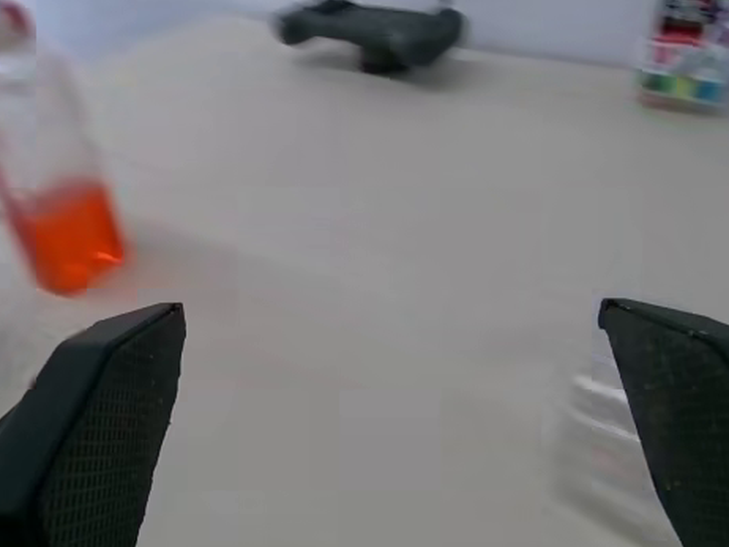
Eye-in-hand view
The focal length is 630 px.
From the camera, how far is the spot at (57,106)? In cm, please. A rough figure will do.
33 centimetres.

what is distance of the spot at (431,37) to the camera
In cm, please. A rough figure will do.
I'd estimate 58 centimetres.

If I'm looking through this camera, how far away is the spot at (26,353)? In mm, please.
The camera is 340 millimetres from the spot at (26,353).

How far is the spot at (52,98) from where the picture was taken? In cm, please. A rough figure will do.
It's roughly 33 centimetres from the lens.

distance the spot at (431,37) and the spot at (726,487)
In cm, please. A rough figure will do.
My estimate is 56 centimetres.

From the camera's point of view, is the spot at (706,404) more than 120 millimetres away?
no

